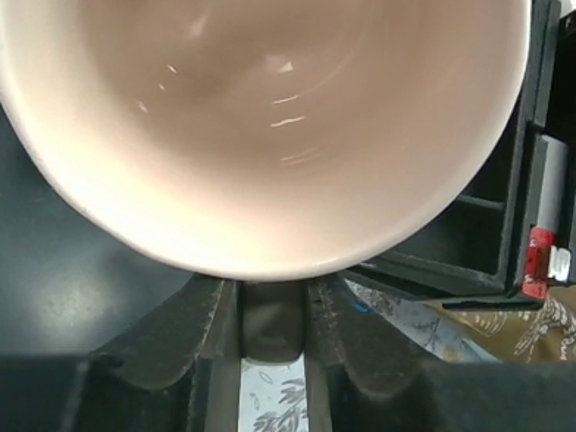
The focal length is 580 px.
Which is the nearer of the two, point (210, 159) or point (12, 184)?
point (210, 159)

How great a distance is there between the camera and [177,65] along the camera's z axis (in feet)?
0.465

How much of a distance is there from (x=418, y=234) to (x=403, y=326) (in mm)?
358

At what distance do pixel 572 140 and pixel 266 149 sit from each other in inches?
3.75

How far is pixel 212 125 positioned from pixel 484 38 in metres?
0.067

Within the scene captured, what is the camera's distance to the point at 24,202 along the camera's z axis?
373mm

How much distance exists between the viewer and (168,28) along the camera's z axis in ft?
0.458

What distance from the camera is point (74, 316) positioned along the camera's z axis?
0.367 metres

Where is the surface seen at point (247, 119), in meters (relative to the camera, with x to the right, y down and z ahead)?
(-0.010, -0.025, 0.146)

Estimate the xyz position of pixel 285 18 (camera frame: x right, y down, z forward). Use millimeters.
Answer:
(-1, -50, 144)

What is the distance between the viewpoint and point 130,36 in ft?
0.437

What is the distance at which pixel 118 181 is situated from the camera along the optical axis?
120mm

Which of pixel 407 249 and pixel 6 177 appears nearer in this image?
pixel 407 249

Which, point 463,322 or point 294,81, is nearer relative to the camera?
point 294,81

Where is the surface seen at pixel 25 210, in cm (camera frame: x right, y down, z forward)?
(-17.1, -0.3, 37.2)

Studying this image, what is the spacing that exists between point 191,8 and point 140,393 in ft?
0.391

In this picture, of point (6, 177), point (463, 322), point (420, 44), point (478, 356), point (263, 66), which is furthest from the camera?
point (478, 356)

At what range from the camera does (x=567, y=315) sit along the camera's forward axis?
0.532 metres

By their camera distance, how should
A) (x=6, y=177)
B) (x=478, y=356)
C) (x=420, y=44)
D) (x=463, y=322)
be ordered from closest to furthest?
(x=420, y=44) < (x=6, y=177) < (x=463, y=322) < (x=478, y=356)

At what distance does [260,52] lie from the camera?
0.481 feet

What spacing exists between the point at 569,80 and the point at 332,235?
0.113 meters

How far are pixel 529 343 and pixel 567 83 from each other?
38.1 centimetres

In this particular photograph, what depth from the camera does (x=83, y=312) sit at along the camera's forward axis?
1.217 feet
